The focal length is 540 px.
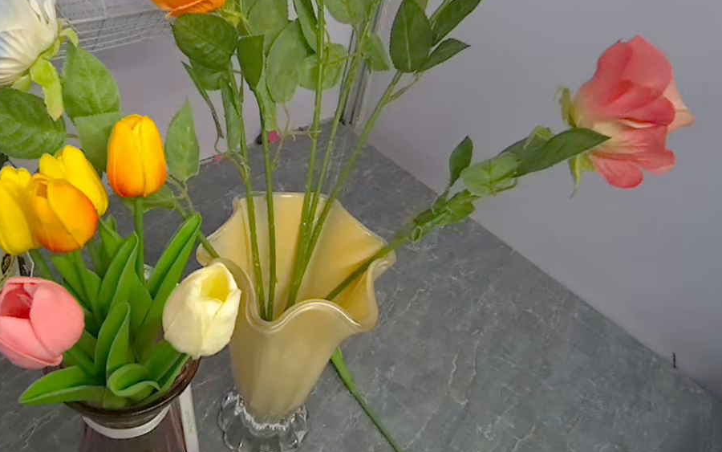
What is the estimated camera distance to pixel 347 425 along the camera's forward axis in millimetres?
571

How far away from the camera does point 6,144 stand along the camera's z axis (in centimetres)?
28.6

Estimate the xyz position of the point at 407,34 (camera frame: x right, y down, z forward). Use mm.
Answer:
(31, -136, 425)

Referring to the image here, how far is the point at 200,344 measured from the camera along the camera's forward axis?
0.777 feet

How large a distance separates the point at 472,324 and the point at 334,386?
0.21 metres

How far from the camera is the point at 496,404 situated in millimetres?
646

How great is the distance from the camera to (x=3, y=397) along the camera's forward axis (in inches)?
18.87

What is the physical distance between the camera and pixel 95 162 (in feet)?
0.97

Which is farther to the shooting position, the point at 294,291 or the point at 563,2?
the point at 563,2

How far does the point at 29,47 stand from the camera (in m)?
0.27

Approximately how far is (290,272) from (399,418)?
0.714 ft

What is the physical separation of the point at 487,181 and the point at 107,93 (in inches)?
9.47

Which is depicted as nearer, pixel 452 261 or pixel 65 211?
pixel 65 211

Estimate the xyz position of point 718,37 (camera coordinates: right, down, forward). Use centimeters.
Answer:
(37.2, -19.1, 67.1)

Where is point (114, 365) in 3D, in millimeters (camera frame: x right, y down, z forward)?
(-136, 72, 276)

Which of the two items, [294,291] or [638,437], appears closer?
[294,291]

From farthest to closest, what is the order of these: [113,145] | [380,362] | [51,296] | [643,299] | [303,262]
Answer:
[643,299], [380,362], [303,262], [113,145], [51,296]

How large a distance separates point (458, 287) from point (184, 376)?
0.51 meters

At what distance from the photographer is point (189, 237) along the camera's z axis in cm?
34.2

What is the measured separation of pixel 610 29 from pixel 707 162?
7.19 inches

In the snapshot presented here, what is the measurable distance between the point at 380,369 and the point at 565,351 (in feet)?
0.81

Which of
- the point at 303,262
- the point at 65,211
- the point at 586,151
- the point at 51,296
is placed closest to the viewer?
the point at 51,296

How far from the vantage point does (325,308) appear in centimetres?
37.2
